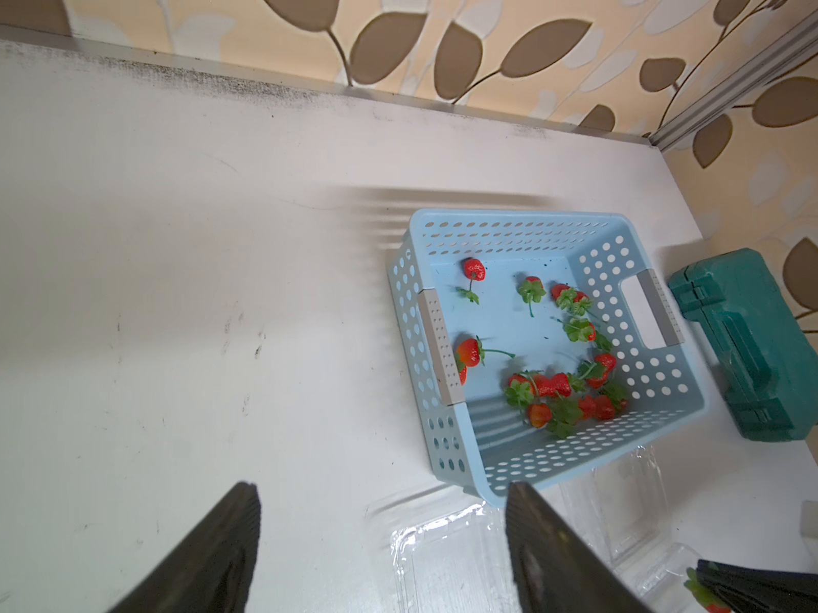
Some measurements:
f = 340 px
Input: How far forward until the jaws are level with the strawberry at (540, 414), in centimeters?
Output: Something like 19.8 cm.
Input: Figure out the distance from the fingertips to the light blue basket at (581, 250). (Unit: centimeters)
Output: Distance is 43.7 cm.
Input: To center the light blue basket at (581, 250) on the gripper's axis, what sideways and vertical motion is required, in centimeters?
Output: Move the gripper 25.0 cm to the right and 5.2 cm down.
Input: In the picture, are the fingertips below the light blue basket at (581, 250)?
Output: Yes.
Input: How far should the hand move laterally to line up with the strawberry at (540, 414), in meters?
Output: Close to 0.157 m to the right.
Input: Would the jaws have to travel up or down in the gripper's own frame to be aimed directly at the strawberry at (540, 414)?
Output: In the gripper frame, the vertical direction toward the strawberry at (540, 414) is down.
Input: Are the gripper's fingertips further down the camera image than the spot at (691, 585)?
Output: No.
